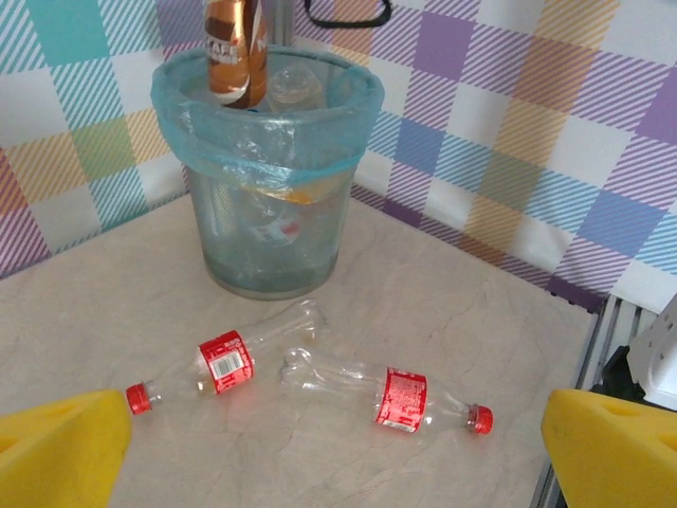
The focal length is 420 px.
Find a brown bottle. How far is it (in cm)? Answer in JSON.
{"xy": [234, 21], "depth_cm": 36.8}
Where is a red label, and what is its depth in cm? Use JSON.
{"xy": [403, 404], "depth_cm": 43.8}
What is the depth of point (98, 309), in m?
0.563
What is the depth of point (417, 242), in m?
0.748
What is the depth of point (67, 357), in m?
0.502
